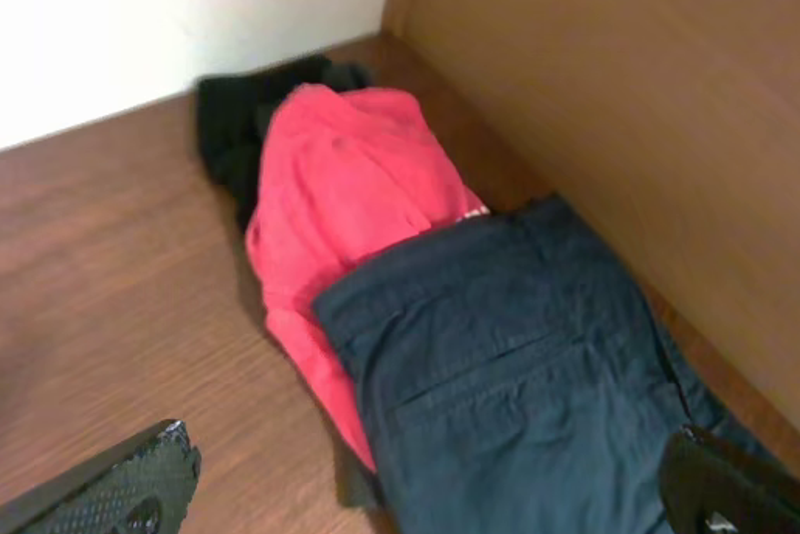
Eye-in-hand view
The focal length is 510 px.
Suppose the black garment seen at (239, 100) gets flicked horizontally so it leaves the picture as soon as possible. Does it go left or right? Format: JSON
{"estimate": "left"}

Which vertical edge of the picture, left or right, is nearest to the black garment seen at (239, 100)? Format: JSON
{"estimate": "left"}

